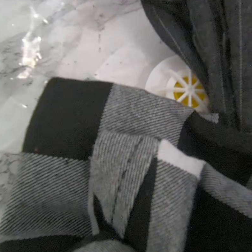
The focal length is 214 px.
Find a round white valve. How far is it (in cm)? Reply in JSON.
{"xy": [165, 79], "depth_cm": 14.1}
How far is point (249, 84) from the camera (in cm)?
12.3
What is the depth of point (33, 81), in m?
0.140
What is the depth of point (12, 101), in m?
0.138
